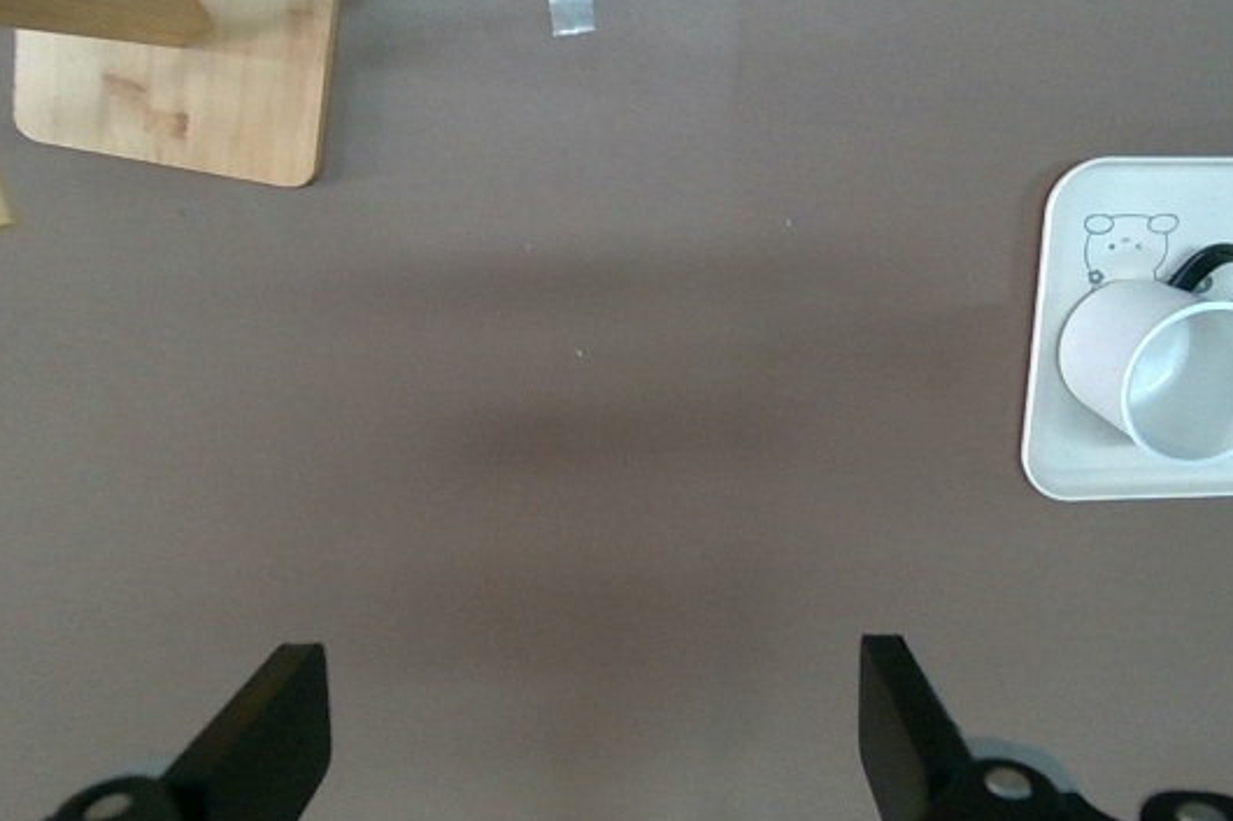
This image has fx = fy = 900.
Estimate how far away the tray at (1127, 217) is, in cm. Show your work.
Actual size ≈ 21.9 cm
Opposite edges: (1207, 159), (1207, 494)
Apparent size = 494 − 159 = 335 px
Depth = focal length × actual size / apparent size = 900 × 21.9 / 335 = 58.8 cm
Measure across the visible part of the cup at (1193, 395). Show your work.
Actual size ≈ 10.9 cm
Opposite edges: (1151, 279), (1218, 461)
Apparent size = √((1218 − 1151)² + (461 − 279)²) = 194 px
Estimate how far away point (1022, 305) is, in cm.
55.6
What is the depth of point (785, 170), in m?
0.527
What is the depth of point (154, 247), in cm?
51.4
